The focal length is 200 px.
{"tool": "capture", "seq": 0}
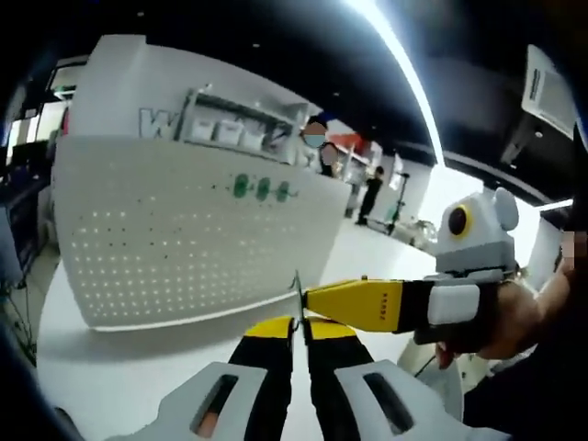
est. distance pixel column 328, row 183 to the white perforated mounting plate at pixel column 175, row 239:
0.39 meters
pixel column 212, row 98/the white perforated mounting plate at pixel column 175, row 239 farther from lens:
pixel column 212, row 98
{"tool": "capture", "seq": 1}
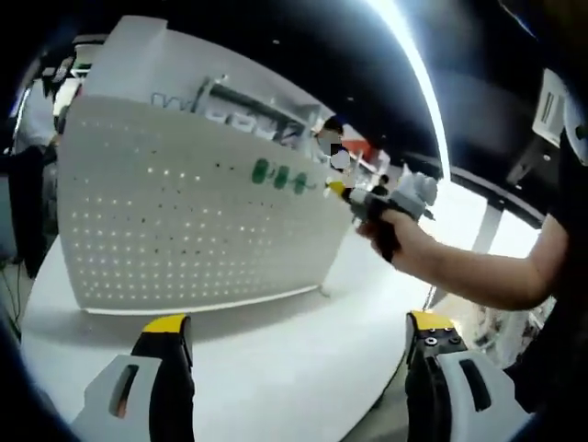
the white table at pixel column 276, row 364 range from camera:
0.31 meters
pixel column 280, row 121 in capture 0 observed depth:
2.59 meters
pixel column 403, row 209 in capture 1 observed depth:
0.27 meters
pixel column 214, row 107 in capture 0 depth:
2.11 meters
